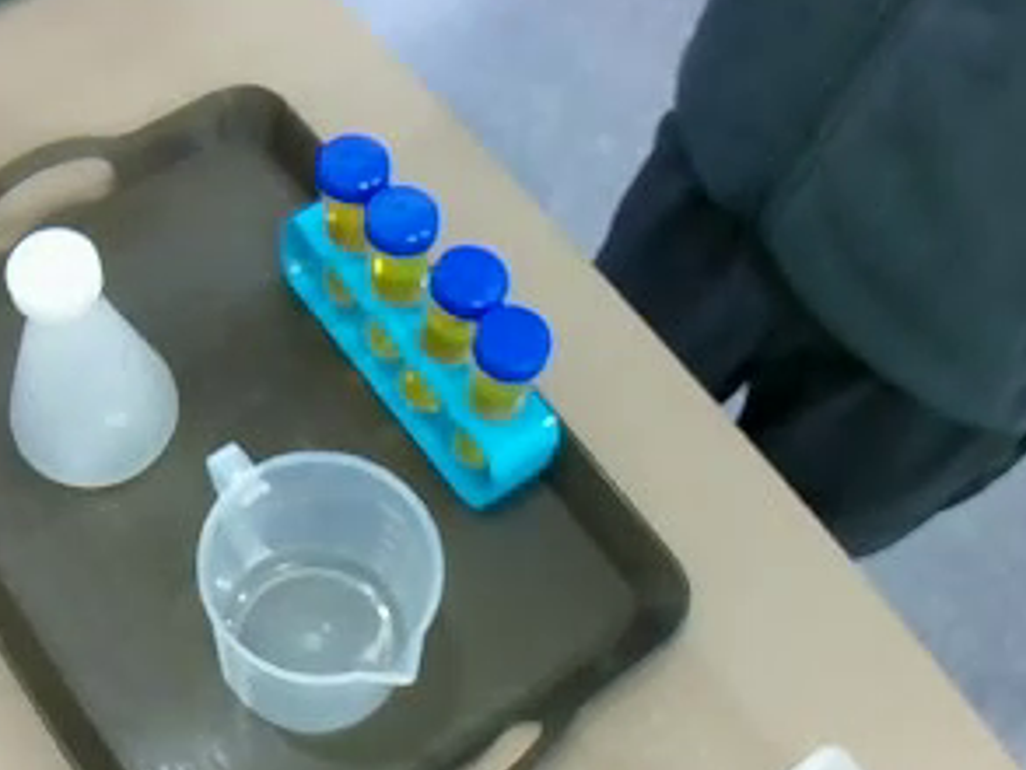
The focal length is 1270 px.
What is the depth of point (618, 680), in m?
0.573
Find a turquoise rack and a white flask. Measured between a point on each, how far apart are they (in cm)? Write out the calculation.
Turquoise rack: pixel (484, 456), depth ≈ 58.8 cm
White flask: pixel (96, 393), depth ≈ 56.0 cm
Gap in the image plane ≈ 17.8 cm
Depth gap = 58.8 − 56.0 = 2.8 cm
Straight-line distance = √(gap in the image plane² + depth gap²) = √(17.8² + 2.8²) = 18.0 cm
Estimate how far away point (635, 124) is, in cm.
189.9
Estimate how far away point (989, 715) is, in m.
1.566
